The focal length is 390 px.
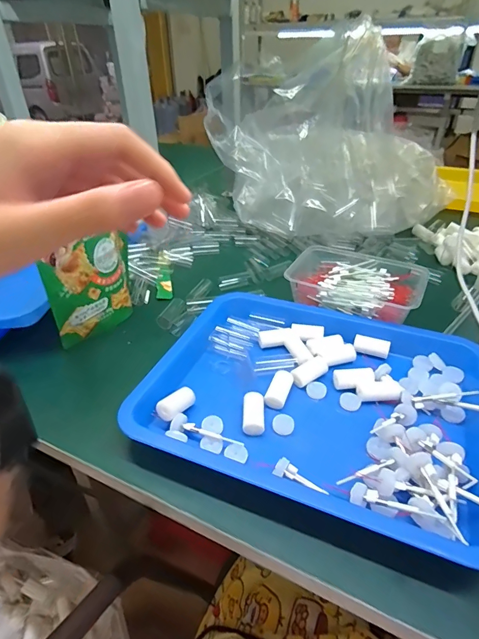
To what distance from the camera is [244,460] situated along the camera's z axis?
353 millimetres

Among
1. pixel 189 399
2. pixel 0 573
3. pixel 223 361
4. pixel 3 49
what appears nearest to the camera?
pixel 189 399

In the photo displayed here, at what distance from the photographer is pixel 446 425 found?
0.386 meters

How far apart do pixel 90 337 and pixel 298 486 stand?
1.084 ft

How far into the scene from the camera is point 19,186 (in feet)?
0.527

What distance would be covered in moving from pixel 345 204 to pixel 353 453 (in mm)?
439

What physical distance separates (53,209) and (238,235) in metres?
0.614

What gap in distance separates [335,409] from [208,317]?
7.51 inches

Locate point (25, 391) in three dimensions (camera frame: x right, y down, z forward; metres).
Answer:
(-0.222, 0.075, 0.405)

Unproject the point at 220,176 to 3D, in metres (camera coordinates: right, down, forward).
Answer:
(-0.053, -0.400, 1.091)

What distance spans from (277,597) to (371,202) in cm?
59.6

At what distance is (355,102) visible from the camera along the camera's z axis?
28.35 inches

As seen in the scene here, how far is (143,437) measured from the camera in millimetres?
358

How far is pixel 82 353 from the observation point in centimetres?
49.4

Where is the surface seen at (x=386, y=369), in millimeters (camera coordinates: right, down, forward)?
(159, 54, 426)

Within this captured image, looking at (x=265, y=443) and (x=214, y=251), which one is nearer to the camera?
(x=265, y=443)

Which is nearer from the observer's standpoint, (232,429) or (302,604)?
(232,429)

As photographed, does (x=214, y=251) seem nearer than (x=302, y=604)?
No

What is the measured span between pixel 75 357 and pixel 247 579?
0.357 meters

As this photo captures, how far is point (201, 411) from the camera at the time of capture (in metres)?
0.398

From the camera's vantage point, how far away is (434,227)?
73.2 cm

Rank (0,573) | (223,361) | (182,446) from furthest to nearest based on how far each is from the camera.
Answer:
1. (0,573)
2. (223,361)
3. (182,446)

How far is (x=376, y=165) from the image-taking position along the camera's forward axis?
730 millimetres
